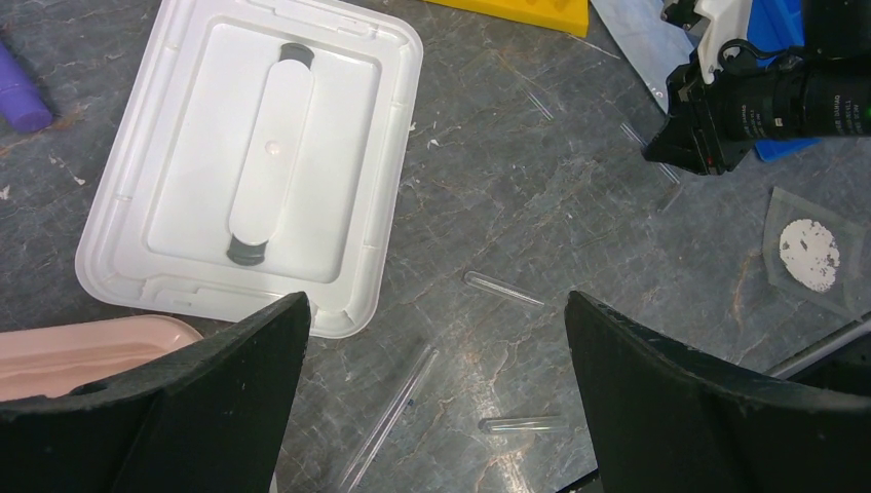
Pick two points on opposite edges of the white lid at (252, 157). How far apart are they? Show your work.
Real size ≈ 22.1 cm
Edge pixels: (119, 133), (397, 184)
Apparent size = √((397 − 119)² + (184 − 133)²) = 283 px
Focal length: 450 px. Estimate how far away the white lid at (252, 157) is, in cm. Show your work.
Distance from the camera = focal length × real size ÷ apparent size = 450 × 22.1 ÷ 283 = 35.1 cm
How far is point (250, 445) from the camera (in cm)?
10.2
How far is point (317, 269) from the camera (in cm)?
36.5
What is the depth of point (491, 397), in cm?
38.4
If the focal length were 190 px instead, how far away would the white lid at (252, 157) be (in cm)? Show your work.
Distance from the camera = focal length × real size ÷ apparent size = 190 × 22.1 ÷ 283 = 14.8 cm
